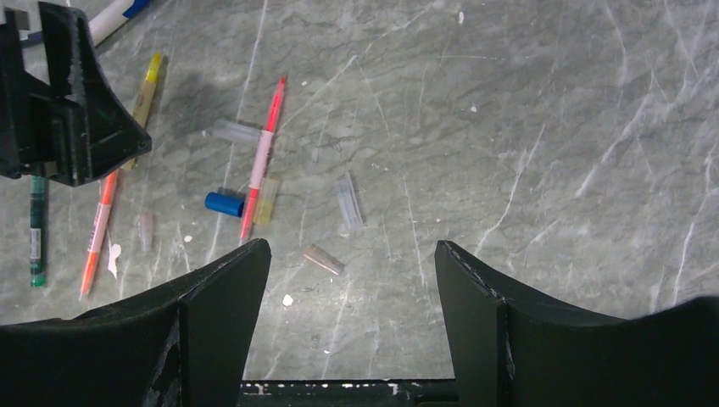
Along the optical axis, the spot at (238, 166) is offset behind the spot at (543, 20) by 53 mm.
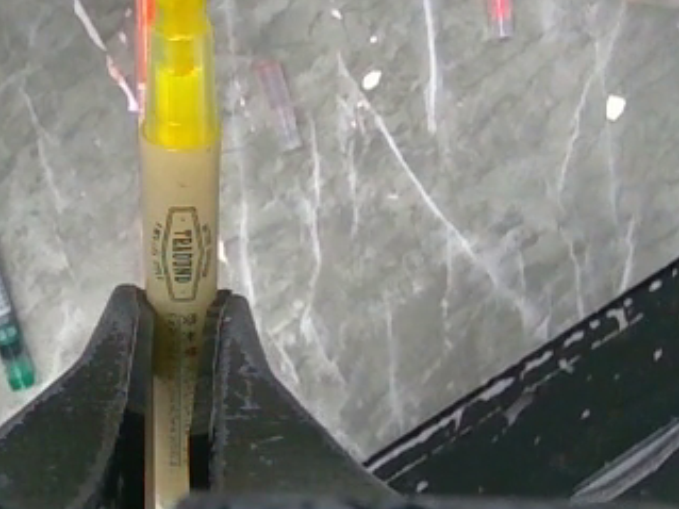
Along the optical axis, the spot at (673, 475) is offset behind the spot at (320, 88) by 72 mm.
